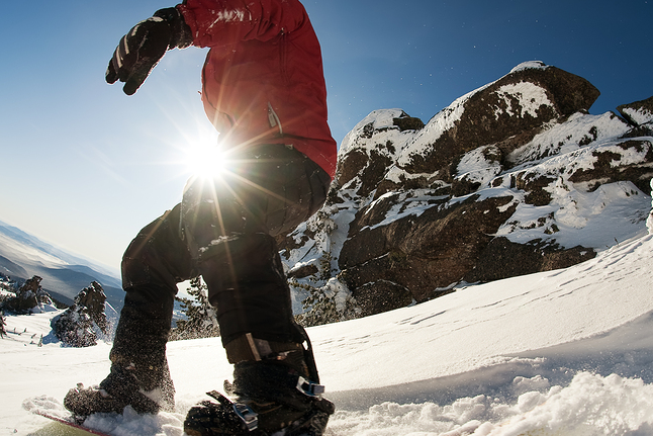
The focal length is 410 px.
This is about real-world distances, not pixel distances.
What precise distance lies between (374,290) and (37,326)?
17770mm

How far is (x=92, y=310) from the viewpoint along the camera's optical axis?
17879mm

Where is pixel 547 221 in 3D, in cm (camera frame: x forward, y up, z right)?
(1064, -8, 610)

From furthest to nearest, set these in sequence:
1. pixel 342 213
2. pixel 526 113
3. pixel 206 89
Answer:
pixel 342 213
pixel 526 113
pixel 206 89

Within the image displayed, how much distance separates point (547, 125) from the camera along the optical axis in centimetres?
1442

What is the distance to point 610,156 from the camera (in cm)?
1081

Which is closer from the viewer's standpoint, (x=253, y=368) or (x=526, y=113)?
(x=253, y=368)

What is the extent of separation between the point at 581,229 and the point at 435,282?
4.55 meters

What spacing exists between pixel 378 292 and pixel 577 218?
639 cm

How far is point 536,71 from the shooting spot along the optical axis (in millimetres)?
14714

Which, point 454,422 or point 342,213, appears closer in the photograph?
point 454,422

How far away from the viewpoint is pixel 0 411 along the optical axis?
1388 mm

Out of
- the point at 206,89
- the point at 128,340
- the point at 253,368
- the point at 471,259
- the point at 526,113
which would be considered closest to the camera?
the point at 253,368

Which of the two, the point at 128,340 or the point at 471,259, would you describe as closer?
the point at 128,340

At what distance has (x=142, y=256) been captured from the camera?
1.51 meters

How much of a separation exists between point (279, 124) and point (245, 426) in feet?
3.19

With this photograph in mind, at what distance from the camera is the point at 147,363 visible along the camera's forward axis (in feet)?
4.51

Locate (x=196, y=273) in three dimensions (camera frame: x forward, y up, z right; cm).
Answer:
(155, -21, -48)

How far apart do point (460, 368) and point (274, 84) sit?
121cm

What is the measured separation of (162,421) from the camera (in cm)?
117

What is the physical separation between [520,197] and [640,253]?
9903 millimetres

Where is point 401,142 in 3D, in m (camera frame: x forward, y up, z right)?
(19.86, 3.72, 3.77)

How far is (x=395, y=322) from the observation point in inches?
136
